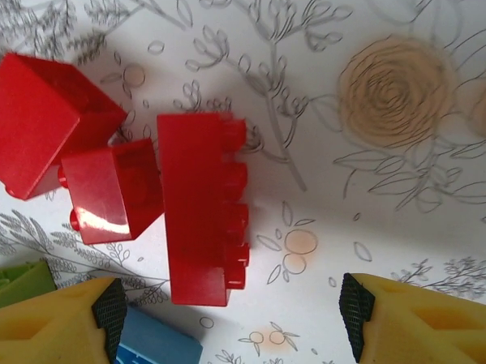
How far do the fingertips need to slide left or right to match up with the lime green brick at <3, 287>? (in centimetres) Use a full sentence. To line the gripper up with the lime green brick at <3, 287>, it needs to move 9cm left.
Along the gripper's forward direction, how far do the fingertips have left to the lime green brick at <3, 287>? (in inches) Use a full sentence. Depth-wise, along the approach, the lime green brick at <3, 287> lies in front of the fingers by 1in.
